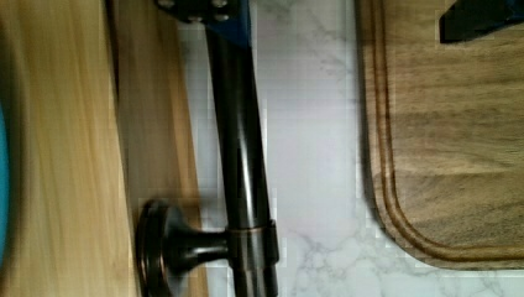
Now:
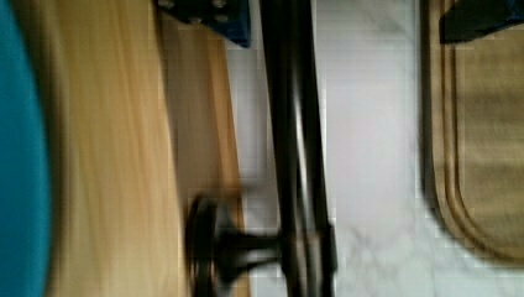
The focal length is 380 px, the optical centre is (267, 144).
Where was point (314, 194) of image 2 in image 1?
[255, 194]
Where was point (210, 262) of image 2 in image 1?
[160, 255]
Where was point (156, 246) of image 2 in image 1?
[105, 233]
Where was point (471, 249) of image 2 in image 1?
[411, 249]
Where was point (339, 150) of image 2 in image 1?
[290, 163]
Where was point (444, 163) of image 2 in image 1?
[381, 172]
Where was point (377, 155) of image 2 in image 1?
[324, 167]
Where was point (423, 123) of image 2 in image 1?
[363, 137]
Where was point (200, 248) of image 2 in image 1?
[150, 241]
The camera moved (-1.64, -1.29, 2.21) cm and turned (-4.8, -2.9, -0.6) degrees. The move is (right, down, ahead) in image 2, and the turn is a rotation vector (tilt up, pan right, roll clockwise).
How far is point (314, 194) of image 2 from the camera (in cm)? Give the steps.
Same point in image 1: (255, 194)
Lens distortion: small
With the camera's turn undone = (255, 194) rotated by (4.8, 2.9, 0.6) degrees = (274, 162)
Shift in x = 274 − 314 = -40 px
Pixels from centre = 274 − 267 = 7 px
Depth = (focal length × move right − pixels from centre × move ahead) / shift = (380 × (-1.64) − 7 × 2.21) / (-40) = (-623.2 − 15.47) / (-40) = -638.67 / (-40) = 16.0 cm
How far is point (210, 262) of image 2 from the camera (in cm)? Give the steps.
Same point in image 1: (160, 255)
Lens distortion: small
With the camera's turn undone = (160, 255) rotated by (4.8, 2.9, 0.6) degrees = (181, 219)
Shift in y = 219 − 262 = -43 px
Pixels from centre = 219 − 144 = 75 px
Depth = (focal length × move down − pixels from centre × move ahead) / shift = (380 × (-1.29) − 75 × 2.21) / (-43) = (-490.2 − 165.75) / (-43) = -655.95 / (-43) = 15.3 cm
